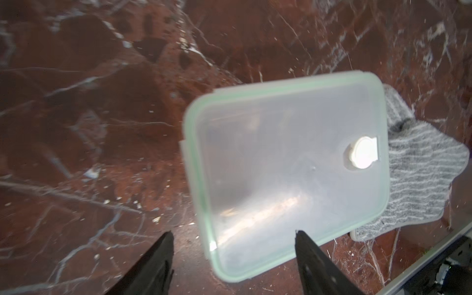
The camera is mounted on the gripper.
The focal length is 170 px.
Based on the image, should the gripper go left or right to approach the lid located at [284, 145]?
right

Relative position in the image: is the lid right or left of the grey cloth located at [428, 158]?
left

Does sliding the lid across to the grey cloth located at [428, 158] bring it closer to the camera or take it farther from the camera?
farther

